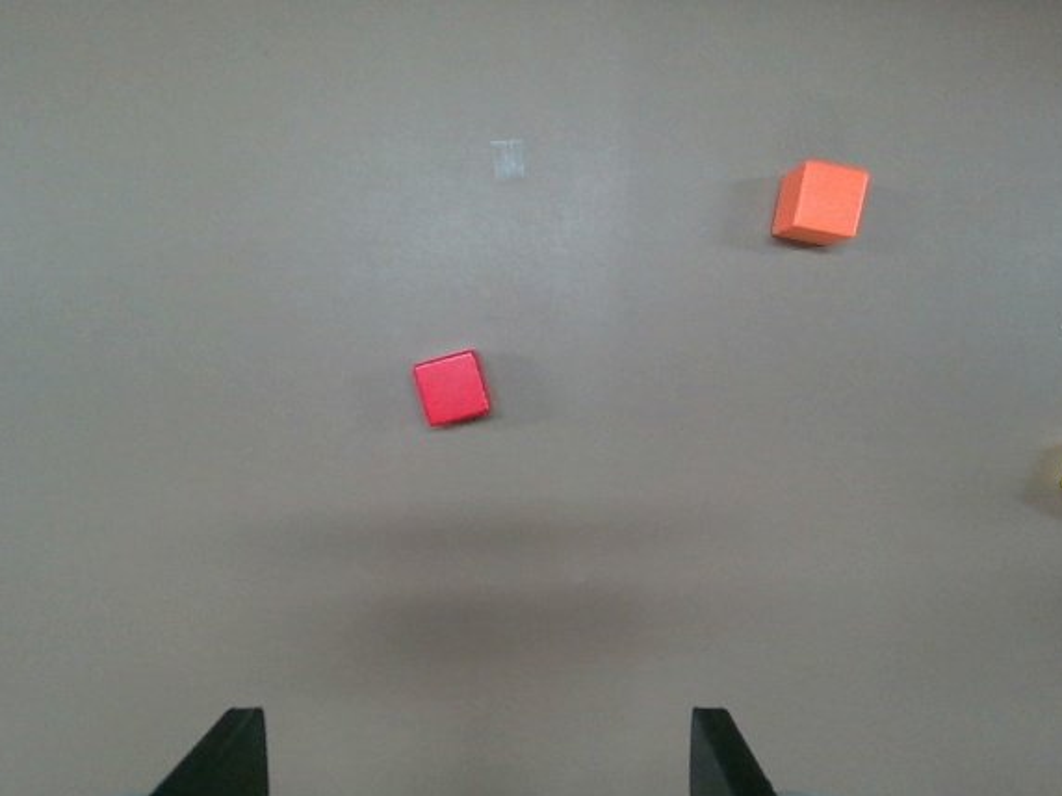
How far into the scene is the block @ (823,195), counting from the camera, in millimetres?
535 mm
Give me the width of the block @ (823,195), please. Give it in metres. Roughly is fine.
0.06 m
